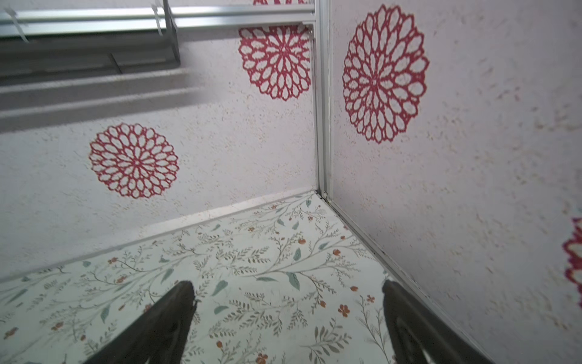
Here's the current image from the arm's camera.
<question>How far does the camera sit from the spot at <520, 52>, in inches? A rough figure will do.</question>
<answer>8 in</answer>
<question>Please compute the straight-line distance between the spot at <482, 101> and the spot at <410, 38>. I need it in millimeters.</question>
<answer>131 mm</answer>
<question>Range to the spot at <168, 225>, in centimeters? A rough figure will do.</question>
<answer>53 cm</answer>
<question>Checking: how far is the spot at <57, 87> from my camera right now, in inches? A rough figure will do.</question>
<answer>15 in</answer>
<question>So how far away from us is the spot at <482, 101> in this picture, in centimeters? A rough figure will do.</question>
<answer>23 cm</answer>
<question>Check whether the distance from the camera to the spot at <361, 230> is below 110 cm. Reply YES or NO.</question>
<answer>YES</answer>
